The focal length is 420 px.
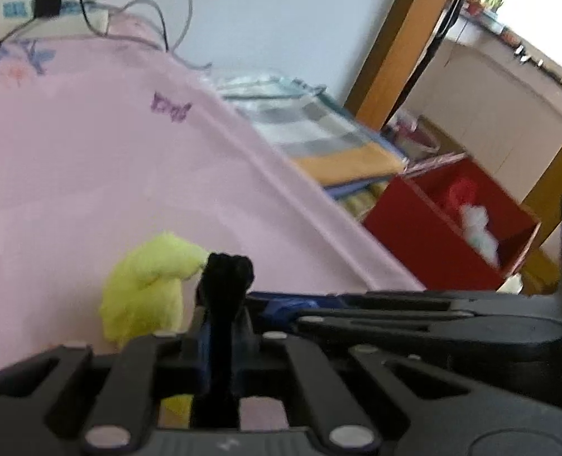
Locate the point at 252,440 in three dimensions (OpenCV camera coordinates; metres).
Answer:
(-0.004, 0.033, 0.058)

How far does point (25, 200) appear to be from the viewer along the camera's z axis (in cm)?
25.5

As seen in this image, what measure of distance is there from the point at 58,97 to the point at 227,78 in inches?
19.16

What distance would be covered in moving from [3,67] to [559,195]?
140.3 centimetres

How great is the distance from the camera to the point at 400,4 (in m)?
1.15

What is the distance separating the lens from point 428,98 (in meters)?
2.29

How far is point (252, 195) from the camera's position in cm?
35.5

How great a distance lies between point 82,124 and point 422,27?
51.52 inches

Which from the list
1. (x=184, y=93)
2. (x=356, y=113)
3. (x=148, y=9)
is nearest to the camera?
(x=184, y=93)

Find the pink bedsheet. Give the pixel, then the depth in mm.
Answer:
(63, 179), 284 mm

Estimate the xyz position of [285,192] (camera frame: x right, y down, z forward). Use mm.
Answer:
(4, -33, 377)

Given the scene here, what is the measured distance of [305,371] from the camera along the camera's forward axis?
0.08 m

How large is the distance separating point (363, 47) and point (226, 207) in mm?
1110

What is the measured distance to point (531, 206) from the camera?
117.9 cm

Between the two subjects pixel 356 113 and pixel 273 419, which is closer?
pixel 273 419

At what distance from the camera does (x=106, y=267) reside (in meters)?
0.25

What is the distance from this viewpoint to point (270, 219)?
340 millimetres

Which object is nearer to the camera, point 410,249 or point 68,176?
point 68,176
